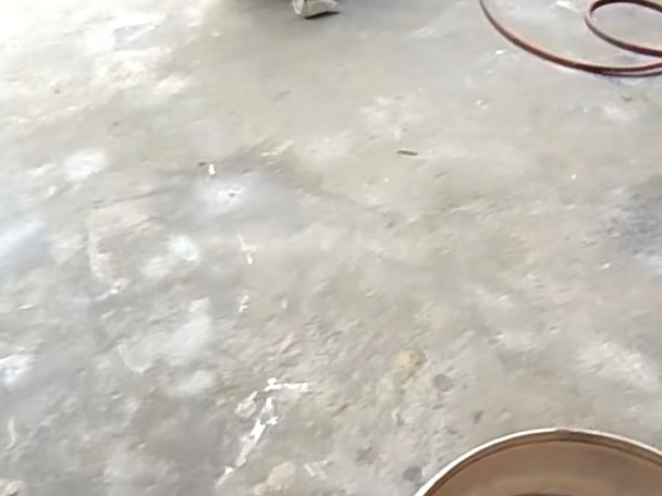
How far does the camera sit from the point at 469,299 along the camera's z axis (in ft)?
3.445

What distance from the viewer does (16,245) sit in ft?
3.867

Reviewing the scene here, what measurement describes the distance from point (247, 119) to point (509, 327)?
70.1cm

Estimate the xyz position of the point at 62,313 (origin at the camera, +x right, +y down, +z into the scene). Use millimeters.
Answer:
(-395, 97, 1078)

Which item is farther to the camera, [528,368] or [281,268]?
[281,268]

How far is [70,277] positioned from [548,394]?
0.757 meters

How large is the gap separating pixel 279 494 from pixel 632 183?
33.48 inches

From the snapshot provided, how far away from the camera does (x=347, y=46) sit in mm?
1577

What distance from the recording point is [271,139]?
1.344m

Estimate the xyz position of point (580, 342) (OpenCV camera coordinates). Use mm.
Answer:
(383, 143, 987)

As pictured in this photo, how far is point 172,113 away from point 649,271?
3.167 ft

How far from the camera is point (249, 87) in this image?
1.483 meters

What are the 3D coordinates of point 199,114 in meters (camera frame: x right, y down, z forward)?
(-0.256, -0.271, 1.401)

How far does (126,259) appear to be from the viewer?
114.1 cm

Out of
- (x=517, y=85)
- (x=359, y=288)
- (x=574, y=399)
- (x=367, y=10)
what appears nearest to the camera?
(x=574, y=399)

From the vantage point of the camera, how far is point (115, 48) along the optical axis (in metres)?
1.582

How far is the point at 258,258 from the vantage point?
1.135 metres

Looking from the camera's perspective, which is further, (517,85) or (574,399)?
(517,85)

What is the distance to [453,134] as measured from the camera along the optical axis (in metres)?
1.332

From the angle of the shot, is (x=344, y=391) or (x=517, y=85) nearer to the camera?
(x=344, y=391)

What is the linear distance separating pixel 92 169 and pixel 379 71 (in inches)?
24.79

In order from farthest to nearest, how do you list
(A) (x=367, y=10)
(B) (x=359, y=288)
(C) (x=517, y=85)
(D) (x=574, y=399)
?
1. (A) (x=367, y=10)
2. (C) (x=517, y=85)
3. (B) (x=359, y=288)
4. (D) (x=574, y=399)

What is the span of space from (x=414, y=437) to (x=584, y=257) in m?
0.443
